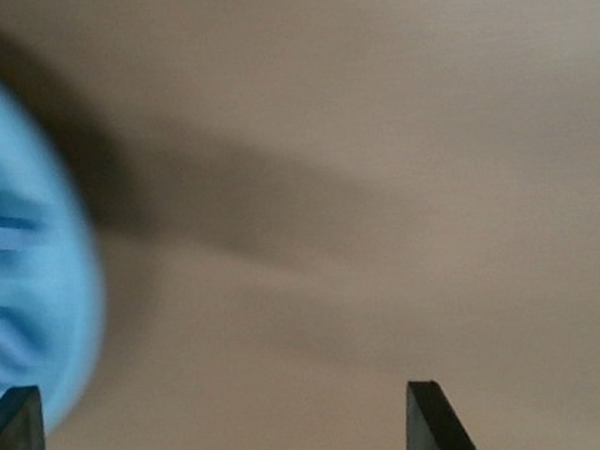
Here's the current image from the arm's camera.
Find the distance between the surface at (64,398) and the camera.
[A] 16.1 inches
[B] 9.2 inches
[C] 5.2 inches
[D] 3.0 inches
B

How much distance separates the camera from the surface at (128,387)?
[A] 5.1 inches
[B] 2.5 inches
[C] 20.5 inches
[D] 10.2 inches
D

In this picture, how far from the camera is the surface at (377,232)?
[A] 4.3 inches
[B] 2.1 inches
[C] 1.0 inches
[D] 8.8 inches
D

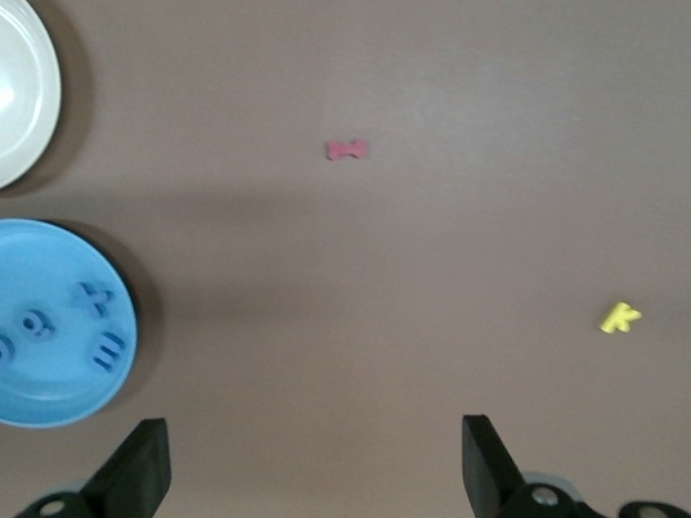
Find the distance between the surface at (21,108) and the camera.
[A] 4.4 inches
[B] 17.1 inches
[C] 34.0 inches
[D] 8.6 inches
B

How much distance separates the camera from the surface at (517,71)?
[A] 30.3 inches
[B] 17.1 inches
B

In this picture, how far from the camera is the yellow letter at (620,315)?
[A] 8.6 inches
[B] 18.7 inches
B

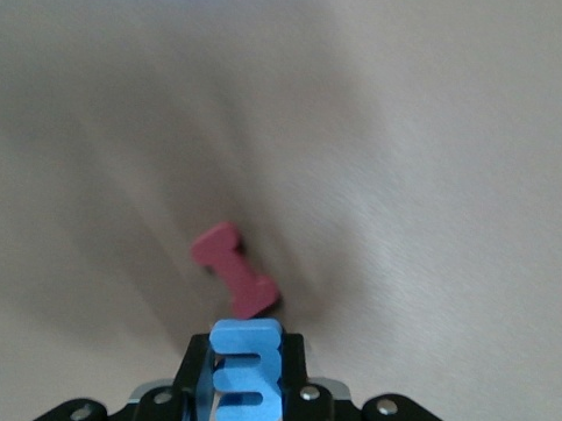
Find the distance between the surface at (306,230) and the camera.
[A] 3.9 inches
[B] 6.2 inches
B

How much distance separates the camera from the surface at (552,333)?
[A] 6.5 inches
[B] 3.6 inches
A

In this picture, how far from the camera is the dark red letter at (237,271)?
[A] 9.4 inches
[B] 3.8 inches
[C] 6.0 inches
C

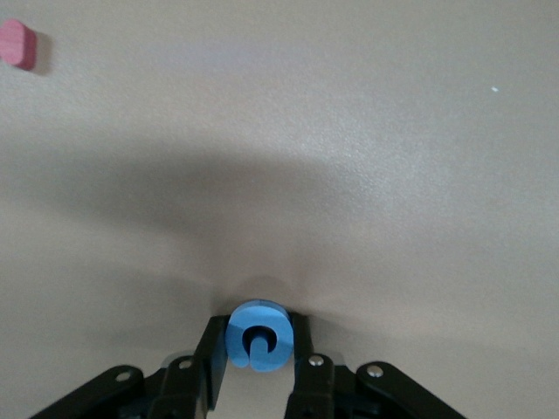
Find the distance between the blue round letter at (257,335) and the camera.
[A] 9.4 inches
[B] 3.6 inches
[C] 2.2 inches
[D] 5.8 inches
D

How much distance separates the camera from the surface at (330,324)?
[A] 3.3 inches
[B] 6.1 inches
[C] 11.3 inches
B

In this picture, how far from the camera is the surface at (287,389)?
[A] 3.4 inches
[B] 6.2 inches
B

